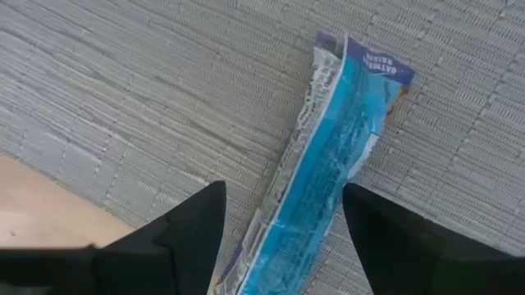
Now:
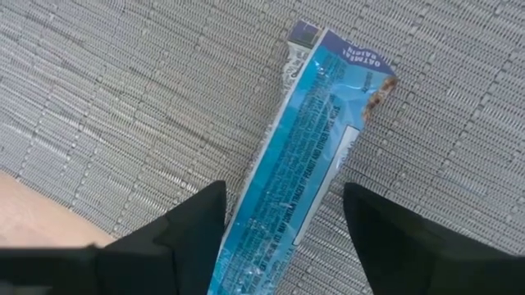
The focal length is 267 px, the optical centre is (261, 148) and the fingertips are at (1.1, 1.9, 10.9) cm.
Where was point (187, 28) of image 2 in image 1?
[208, 38]
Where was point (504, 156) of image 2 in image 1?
[512, 152]
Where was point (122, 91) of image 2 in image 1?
[148, 98]
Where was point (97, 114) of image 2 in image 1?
[125, 120]
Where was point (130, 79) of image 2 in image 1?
[155, 86]
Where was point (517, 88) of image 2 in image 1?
[522, 87]
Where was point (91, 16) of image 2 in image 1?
[119, 30]
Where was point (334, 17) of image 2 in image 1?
[346, 24]
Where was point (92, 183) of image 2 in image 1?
[121, 184]
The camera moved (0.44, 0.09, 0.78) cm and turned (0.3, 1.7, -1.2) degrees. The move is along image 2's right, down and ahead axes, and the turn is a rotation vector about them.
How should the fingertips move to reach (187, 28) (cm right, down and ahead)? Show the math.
Same point in image 1: (208, 38)
Lens distortion: small
Corrected for the turn = (208, 38) rotated by (-0.3, -1.7, 1.2) degrees = (202, 38)
Disparity in x = 202 - 187 = 15 px
Pixels from centre = 202 - 261 = -59 px
Depth = (focal length · move right - pixels from centre · move ahead) / disparity = (267 · 0.44 - (-59) · 0.78) / 15 = (117.48 - (-46.02)) / 15 = 163.5 / 15 = 10.9 cm
Right of the camera = (x - centre x) · depth / focal length = (187 - 261) · 10.9 / 267 = -3.0 cm
Down from the camera = (y - centre y) · depth / focal length = (28 - 148) · 10.9 / 267 = -4.9 cm
From the fingertips = (right, down, depth) - fingertips = (-3.0, -4.9, 10.9) - (1.1, 1.9, 10.9) = (-4.1, -6.8, 0.0) cm
Between the fingers? no
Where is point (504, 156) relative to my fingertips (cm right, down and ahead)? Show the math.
Same point in image 1: (512, 152)
Lens distortion: small
Corrected for the turn = (512, 152) rotated by (-0.3, -1.7, 1.2) degrees = (497, 158)
Disparity in x = 497 - 504 = -7 px, too small to triangulate
Estimated depth ≈ 9.5 cm
Right of the camera ≈ 8.8 cm
Down from the camera ≈ 0.3 cm
From the fingertips = (right, down, depth) - fingertips = (8.8, 0.3, 9.5) - (1.1, 1.9, 10.9) = (7.7, -1.6, -1.4) cm
Between the fingers? no
